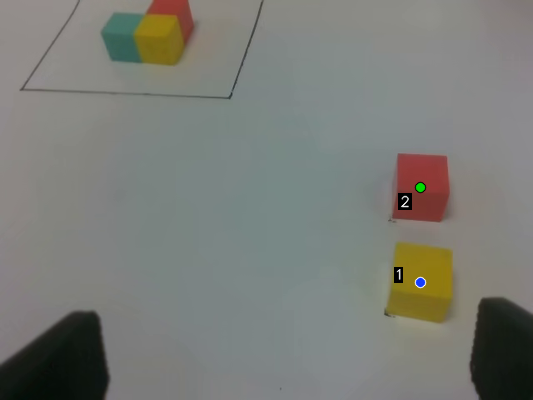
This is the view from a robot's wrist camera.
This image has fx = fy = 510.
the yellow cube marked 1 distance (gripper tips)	25.7cm
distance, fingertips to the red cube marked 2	31.1cm
